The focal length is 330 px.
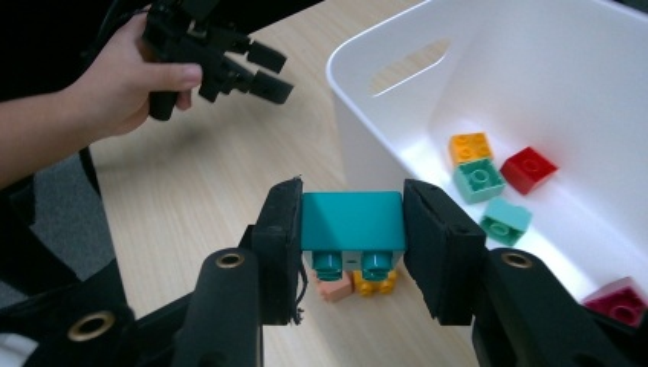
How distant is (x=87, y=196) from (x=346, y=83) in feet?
4.17

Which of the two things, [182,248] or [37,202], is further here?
[37,202]

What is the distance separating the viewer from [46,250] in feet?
1.44

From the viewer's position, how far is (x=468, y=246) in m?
0.07

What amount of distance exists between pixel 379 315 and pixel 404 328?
20 mm

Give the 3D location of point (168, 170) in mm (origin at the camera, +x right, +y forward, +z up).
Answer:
(-173, 371, 14)

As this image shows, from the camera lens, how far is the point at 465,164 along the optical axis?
0.972ft

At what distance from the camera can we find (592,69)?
0.772 feet

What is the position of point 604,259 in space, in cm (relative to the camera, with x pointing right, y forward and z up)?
(22.3, 26.1, -6.0)

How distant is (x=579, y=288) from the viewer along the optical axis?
25.3 centimetres

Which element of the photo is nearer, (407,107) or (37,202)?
(407,107)

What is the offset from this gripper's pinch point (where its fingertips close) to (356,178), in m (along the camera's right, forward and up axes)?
(0.018, 0.150, 0.010)

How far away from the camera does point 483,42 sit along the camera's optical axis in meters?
0.28

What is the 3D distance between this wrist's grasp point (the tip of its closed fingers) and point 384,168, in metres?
0.08

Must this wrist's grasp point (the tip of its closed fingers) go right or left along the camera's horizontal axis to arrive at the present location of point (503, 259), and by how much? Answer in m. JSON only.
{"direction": "right", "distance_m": 0.029}

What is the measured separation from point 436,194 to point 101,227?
4.181 feet

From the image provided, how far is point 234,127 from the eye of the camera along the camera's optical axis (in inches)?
15.57

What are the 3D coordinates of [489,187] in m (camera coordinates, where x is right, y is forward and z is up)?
(0.149, 0.297, -0.004)

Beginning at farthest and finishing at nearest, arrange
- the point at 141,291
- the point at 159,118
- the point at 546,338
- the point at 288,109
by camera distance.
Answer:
the point at 288,109 → the point at 159,118 → the point at 141,291 → the point at 546,338

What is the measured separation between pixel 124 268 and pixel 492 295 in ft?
1.10

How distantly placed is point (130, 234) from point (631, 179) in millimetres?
436

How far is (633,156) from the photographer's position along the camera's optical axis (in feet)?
0.79

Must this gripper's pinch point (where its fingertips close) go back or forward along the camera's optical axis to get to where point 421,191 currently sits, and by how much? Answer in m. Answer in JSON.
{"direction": "back", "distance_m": 0.021}

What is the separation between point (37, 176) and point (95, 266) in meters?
0.53

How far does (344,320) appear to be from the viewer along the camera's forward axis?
0.870ft

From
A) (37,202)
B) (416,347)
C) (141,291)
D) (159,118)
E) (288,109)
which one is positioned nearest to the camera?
(416,347)

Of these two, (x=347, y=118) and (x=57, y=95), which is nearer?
(x=347, y=118)
